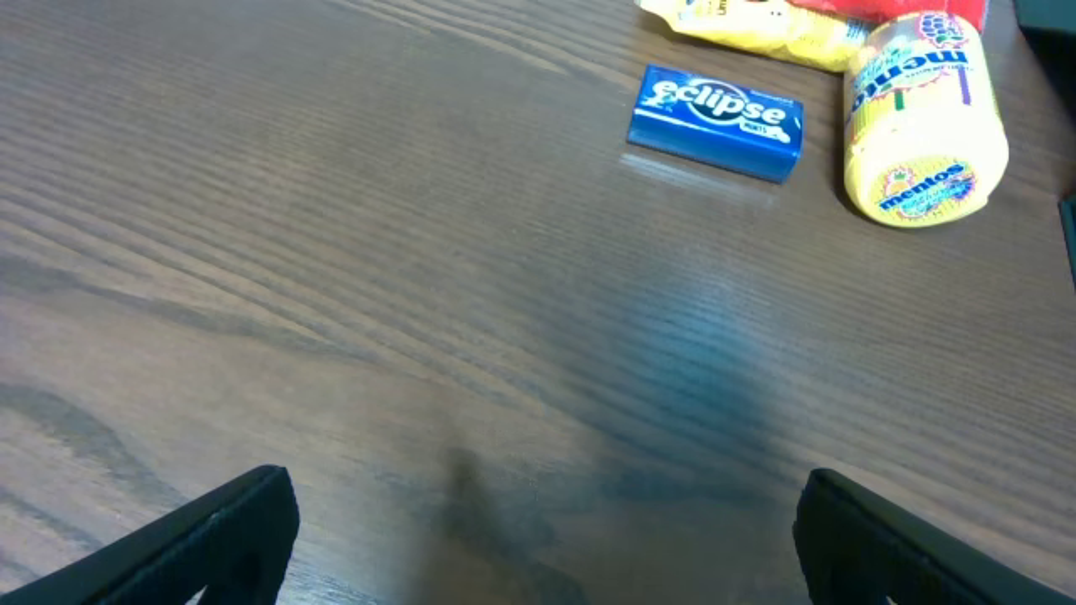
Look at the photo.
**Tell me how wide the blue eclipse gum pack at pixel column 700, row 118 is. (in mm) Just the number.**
39

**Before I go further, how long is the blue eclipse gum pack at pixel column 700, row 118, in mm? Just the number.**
75

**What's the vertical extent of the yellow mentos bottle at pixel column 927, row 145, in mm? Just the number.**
57

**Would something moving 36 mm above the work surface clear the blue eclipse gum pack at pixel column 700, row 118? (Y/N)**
Y

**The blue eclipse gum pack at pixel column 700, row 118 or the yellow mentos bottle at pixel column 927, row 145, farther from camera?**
blue eclipse gum pack

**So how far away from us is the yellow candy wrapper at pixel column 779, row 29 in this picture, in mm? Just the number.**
283

